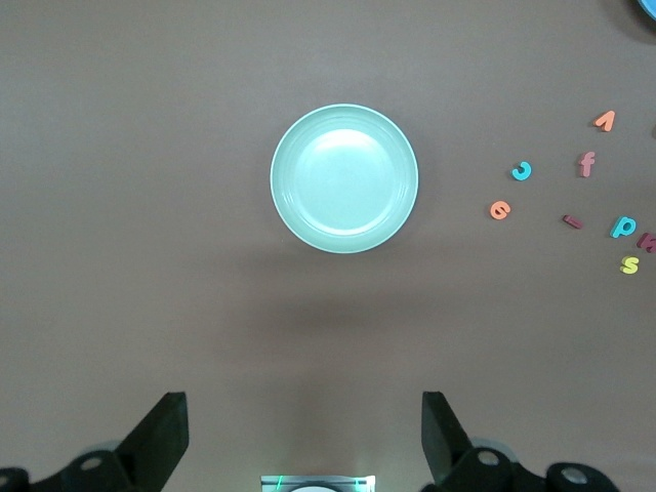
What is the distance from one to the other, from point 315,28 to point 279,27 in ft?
0.153

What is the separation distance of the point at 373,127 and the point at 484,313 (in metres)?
0.316

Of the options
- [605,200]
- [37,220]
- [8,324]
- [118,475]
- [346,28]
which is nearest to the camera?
[118,475]

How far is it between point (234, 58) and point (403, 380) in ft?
1.728

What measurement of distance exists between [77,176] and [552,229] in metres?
0.683

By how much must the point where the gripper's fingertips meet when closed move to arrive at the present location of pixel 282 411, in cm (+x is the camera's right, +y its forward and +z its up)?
(-6.9, 47.7, -19.9)

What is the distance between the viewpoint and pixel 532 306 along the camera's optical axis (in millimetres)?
586

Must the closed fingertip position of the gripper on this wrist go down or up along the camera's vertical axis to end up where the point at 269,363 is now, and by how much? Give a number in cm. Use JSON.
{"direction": "down", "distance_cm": 11.5}

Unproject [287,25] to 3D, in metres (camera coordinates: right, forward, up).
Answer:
(-0.057, 0.511, 0.292)

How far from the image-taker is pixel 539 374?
611mm

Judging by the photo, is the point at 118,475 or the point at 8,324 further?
the point at 8,324

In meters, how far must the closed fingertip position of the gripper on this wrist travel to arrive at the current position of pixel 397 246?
0.427

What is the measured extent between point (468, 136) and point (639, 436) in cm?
55.1

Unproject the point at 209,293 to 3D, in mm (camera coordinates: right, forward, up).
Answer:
(-184, 599, -65)

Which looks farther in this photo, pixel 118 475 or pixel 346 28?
pixel 346 28

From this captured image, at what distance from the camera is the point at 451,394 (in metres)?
0.624

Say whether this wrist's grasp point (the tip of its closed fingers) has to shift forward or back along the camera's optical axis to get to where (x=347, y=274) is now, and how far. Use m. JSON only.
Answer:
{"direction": "forward", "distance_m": 0.420}

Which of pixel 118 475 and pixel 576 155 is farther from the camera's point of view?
pixel 576 155

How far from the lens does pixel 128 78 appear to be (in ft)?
1.748

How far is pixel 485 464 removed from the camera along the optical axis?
10.1 cm

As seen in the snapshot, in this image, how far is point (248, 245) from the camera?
580mm

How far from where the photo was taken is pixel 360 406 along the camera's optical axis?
2.080 feet

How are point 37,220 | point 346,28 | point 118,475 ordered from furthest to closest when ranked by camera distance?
point 37,220, point 346,28, point 118,475

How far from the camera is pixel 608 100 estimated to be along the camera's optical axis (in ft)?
1.701

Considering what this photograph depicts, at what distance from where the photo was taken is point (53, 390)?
64.7 centimetres

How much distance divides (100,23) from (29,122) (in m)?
0.172

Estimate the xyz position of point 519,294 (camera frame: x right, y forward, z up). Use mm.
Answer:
(277, 583, -65)
